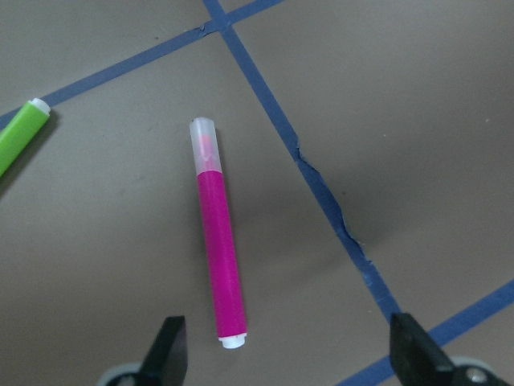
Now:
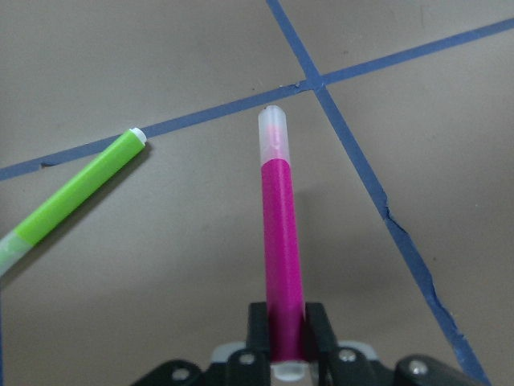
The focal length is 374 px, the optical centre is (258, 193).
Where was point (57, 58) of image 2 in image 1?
out of view
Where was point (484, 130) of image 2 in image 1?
[393, 55]
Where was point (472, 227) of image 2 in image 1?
[380, 157]
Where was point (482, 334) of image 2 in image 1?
[387, 257]
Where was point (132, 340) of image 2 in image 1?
[64, 309]
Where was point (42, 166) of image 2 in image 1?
out of view
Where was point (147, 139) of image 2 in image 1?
[51, 108]
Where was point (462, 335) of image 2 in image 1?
[369, 261]
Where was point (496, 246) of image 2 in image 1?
[402, 173]
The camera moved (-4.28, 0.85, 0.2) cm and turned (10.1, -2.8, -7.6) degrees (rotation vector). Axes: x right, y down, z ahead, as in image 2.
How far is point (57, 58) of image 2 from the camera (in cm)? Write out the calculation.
Match in image 1: out of view, so can't triangulate
Depth ≈ 30.6 cm
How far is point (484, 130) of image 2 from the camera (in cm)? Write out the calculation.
Match in image 1: (393, 55)
Lens distortion: small
Corrected for the turn = (393, 55) rotated by (-10.1, 2.8, 7.6) degrees = (420, 143)
Shift in x = 420 − 484 = -64 px
Pixels from centre = 420 − 258 = 162 px
Depth = (focal length × move right − pixels from centre × move ahead) ÷ shift = (374 × (-4.28) − 162 × 0.2) ÷ (-64) = (-1600.72 − 32.4) ÷ (-64) = -1633.12 ÷ (-64) = 25.5 cm
